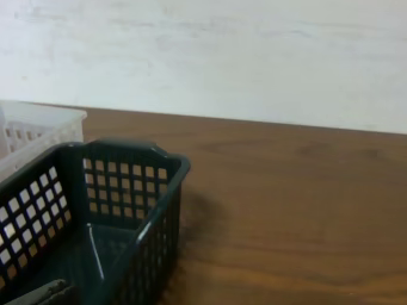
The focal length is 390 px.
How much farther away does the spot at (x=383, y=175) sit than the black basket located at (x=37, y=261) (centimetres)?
Around 12.0 cm.

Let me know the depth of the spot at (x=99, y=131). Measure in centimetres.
Around 59.9 cm.

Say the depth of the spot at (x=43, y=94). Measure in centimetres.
Around 68.4 cm.

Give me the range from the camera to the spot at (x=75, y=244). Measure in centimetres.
Around 37.0 cm.

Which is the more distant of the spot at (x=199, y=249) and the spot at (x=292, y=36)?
The spot at (x=292, y=36).

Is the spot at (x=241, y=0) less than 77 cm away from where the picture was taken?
Yes.

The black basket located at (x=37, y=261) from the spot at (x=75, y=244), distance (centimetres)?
Around 3.6 cm.

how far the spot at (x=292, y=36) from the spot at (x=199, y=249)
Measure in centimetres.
Around 32.7 cm.

